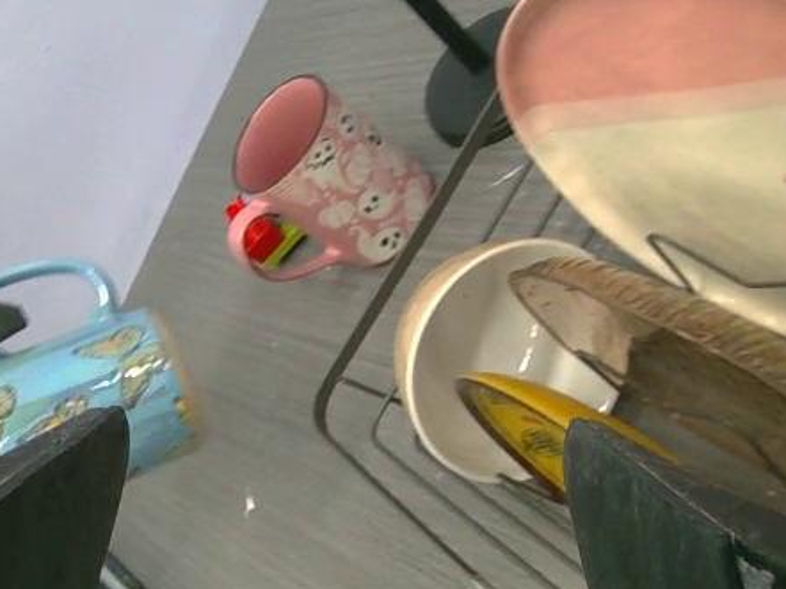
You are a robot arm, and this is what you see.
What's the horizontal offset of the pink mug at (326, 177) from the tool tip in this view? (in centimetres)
left 1.6 centimetres
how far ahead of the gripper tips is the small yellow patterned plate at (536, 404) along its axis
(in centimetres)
6.2 centimetres
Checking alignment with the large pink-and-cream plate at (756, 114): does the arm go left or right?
right
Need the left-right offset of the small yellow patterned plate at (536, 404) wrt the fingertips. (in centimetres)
right 6.2 centimetres
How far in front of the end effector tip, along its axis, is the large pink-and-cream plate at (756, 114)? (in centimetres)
13.0 centimetres
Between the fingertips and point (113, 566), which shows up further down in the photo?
point (113, 566)
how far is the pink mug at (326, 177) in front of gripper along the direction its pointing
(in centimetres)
30.4 centimetres
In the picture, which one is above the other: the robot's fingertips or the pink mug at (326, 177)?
the pink mug at (326, 177)
